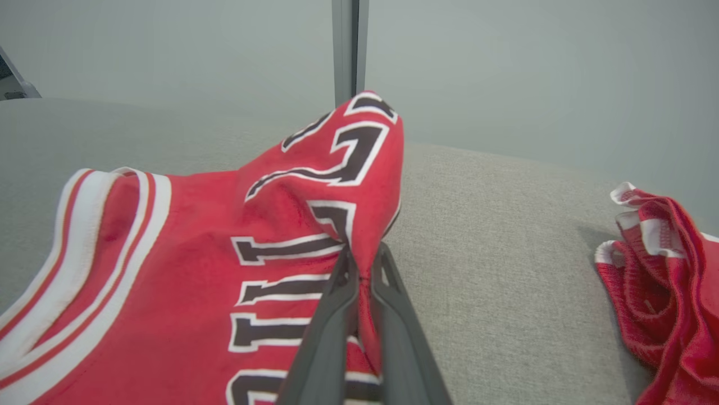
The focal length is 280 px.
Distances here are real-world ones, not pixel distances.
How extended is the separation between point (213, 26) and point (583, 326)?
776mm

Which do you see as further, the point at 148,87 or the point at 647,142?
the point at 148,87

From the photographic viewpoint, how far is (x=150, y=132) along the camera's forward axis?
31.5 cm

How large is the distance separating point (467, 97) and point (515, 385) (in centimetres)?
56.2

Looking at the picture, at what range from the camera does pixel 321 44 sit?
0.564m

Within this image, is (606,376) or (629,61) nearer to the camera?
(606,376)

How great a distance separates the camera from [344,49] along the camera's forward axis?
56.4cm

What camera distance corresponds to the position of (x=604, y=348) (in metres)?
0.158

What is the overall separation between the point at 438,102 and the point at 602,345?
0.540 metres

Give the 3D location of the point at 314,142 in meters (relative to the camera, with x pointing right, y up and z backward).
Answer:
(-0.017, 0.032, -0.109)

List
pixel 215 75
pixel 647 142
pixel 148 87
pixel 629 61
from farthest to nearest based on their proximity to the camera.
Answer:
1. pixel 148 87
2. pixel 215 75
3. pixel 647 142
4. pixel 629 61

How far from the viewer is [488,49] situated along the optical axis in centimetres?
49.8

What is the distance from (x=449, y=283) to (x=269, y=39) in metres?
0.628

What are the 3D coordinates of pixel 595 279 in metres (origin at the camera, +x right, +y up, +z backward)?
(0.173, -0.040, -0.194)

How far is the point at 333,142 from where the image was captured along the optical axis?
0.102 metres

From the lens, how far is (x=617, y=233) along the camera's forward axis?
0.232 meters

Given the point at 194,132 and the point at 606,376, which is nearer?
the point at 606,376

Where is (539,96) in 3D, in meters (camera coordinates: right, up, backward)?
(0.358, 0.249, -0.530)

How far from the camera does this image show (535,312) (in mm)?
172

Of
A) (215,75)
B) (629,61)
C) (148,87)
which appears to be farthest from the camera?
(148,87)

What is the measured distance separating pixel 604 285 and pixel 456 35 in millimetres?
492

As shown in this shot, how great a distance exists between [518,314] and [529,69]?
528 mm

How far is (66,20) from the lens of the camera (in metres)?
0.630
